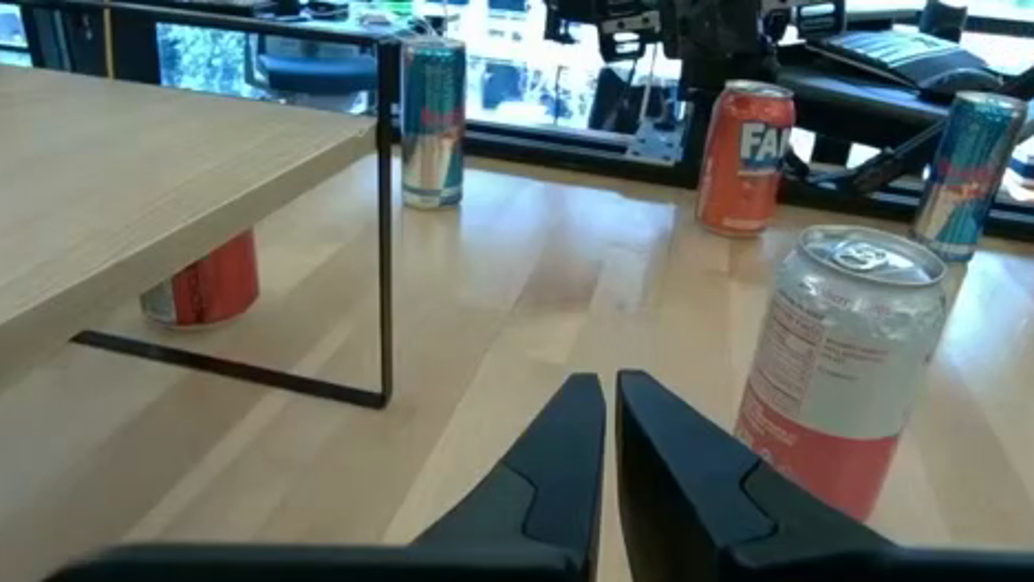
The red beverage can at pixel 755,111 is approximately six centimetres in width.
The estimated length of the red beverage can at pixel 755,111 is thirteen centimetres.
